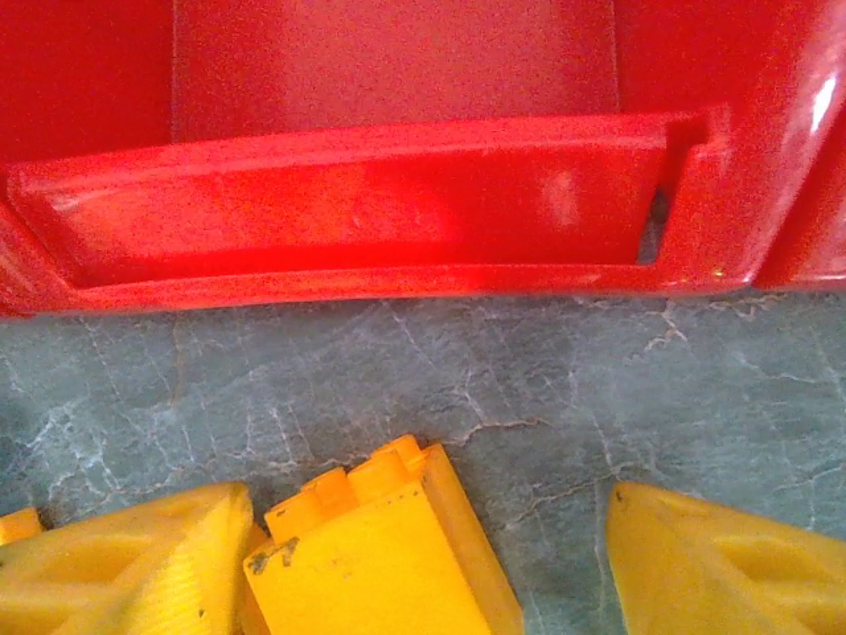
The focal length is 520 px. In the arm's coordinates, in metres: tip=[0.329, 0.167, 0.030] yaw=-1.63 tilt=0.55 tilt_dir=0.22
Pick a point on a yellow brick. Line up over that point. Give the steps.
Yellow brick: at (384, 569)
Where the gripper would land: (430, 507)
Offset right in the picture ≈ -0.004 m
Offset up in the picture ≈ -0.004 m
Picture right, in the arm's axes = (cos(yaw), sin(yaw)) = (cos(-1.63), sin(-1.63)) = (-0.059, -0.998)
Picture up, in the arm's axes = (-sin(yaw), cos(yaw)) = (0.998, -0.059)
Move = offset right × picture right + offset up × picture up = -0.004 × (-0.059, -0.998) + (-0.004) × (0.998, -0.059) = (-0.004, 0.004) m
Goal = tip + move = (0.329, 0.167) + (-0.004, 0.004) = (0.325, 0.171) m
Distance to move = √((-0.004)² + 0.004²) = 0.006 m
Lined up before the move (within 0.02 m)? 0.006 < 0.02, so yes
